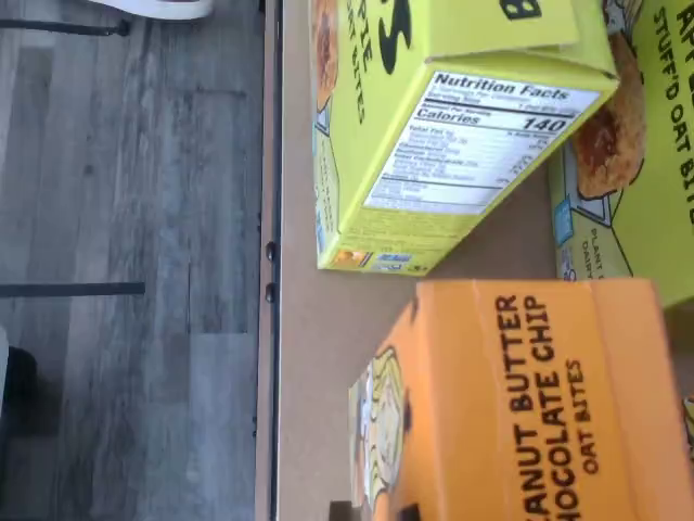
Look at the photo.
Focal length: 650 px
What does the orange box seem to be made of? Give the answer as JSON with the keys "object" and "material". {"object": "orange box", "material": "thin printed cardboard"}
please estimate depth for the lime-green box at (454, 121) I'd estimate 0.167 metres.
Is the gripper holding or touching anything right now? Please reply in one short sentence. The dark gripper tips at the bottom edge are right by the orange box, but it isn't clear whether they are touching it.
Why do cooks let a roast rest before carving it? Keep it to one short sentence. Resting lets the juices settle back into the meat, so less runs out when it is cut.
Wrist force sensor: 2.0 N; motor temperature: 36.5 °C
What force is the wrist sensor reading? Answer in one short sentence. The wrist force sensor reads 2.0 N.
I'd like to know which is nearer the camera: the spot at (330, 339) or the spot at (10, 136). the spot at (330, 339)
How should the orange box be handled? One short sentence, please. Grip it gently by its sides so the thin carton doesn't get crushed.
